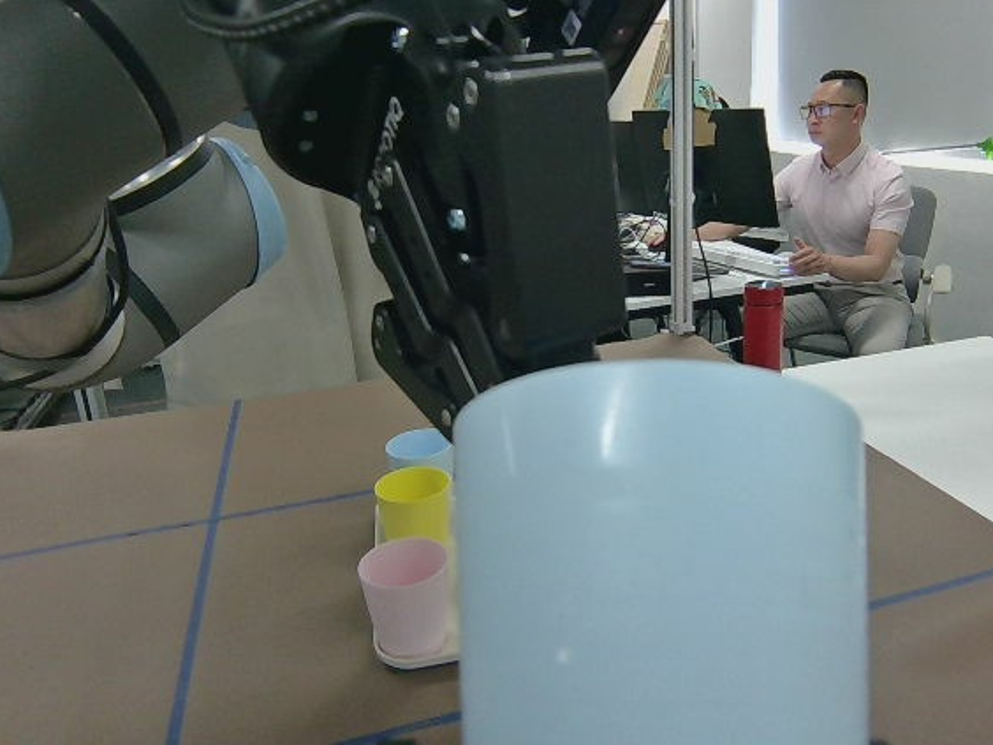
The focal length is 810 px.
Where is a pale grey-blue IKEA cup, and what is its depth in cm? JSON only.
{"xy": [657, 520], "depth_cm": 14.1}
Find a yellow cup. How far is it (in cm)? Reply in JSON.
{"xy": [416, 494], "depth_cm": 85.2}
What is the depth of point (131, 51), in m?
0.30
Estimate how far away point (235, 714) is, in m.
0.65
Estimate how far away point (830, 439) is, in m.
0.16
